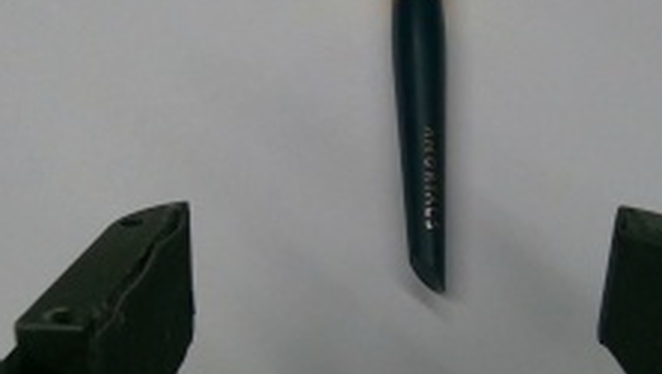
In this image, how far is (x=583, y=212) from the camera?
0.576 ft

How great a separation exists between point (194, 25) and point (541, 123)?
0.390ft

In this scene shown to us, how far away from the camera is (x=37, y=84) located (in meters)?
0.21

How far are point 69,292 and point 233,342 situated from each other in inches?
3.64

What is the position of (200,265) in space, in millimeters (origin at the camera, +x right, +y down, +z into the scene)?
(-35, 21, 174)

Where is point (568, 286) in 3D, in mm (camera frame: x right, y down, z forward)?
(61, 25, 165)

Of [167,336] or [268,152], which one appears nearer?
[167,336]

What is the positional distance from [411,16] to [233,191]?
78 millimetres

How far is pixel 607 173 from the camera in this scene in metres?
0.18

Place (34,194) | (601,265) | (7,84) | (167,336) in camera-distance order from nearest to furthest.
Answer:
(167,336), (601,265), (34,194), (7,84)

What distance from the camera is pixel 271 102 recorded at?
20.2 cm

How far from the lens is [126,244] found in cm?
8.6

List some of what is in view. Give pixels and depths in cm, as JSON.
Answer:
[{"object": "brush", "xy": [417, 75], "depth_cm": 19.1}]

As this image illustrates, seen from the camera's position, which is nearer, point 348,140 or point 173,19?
point 348,140

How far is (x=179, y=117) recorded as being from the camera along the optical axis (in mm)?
201

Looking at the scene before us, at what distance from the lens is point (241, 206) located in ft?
0.60

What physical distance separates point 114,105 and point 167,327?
0.13 m

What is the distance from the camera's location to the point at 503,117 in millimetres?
194
